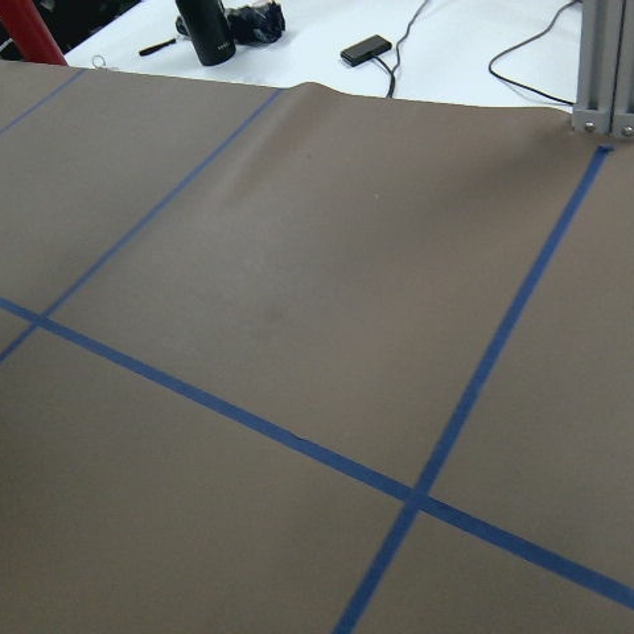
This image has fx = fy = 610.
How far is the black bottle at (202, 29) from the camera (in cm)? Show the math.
Actual size ≈ 6.7 cm
Edge pixels: (189, 34), (225, 22)
Size in pixels = √((225 − 189)² + (34 − 22)²) = 38 px
Depth = focal length × actual size ÷ size in pixels = 610 × 6.7 ÷ 38 = 107.6 cm
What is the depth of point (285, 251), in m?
0.549
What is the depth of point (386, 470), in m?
0.388
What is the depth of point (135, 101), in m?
0.830
